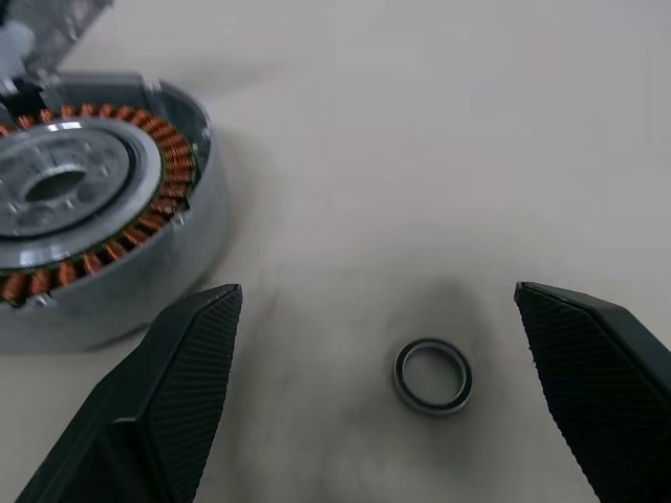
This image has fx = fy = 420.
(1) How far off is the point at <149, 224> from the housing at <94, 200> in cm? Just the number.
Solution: 1.8
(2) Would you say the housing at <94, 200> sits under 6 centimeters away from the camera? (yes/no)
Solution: No
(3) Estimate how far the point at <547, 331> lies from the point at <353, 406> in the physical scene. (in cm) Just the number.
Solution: 4.7
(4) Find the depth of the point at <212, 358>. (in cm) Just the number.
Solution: 7.9
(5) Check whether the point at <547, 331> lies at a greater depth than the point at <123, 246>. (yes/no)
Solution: No
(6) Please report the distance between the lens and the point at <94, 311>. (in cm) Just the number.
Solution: 10.0
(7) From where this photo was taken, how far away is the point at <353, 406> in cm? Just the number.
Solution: 10.0
